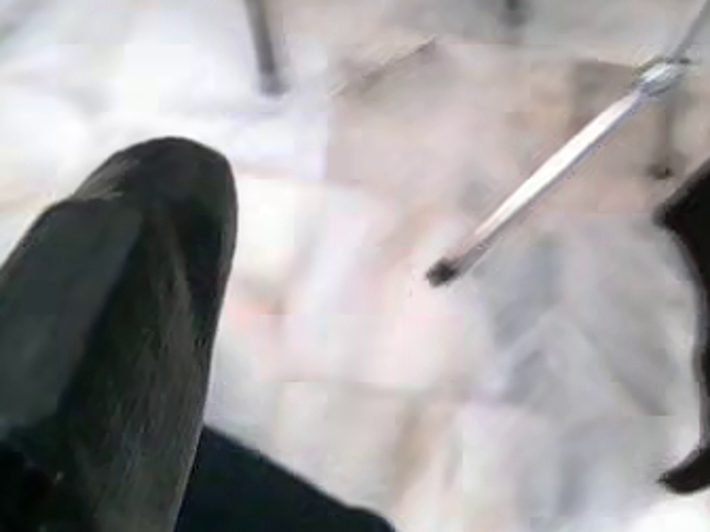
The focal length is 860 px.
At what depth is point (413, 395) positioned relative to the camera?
1.015 m

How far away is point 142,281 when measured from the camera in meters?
0.071

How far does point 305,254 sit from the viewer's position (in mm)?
1074

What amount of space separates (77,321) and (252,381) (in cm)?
93.9

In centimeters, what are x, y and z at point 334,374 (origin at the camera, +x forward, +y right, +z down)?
(101.0, -2.0, 12.4)

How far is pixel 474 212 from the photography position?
1.161 meters

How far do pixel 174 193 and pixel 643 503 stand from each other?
1.034 metres

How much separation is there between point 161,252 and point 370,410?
938 millimetres

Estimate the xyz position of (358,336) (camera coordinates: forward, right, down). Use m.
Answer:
(1.037, 0.006, 0.083)

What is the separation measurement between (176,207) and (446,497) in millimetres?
933

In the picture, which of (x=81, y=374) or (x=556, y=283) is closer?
(x=81, y=374)

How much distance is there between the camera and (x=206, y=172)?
0.296 feet

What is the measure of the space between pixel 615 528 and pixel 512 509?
128mm

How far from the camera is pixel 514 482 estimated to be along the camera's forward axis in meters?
0.988

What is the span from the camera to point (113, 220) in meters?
0.074

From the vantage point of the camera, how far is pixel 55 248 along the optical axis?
71mm

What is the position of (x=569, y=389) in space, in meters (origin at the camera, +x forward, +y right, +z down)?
(1.059, 0.269, 0.154)

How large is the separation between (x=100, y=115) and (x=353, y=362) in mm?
449

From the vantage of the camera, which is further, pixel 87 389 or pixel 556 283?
pixel 556 283

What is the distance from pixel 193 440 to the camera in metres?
0.088
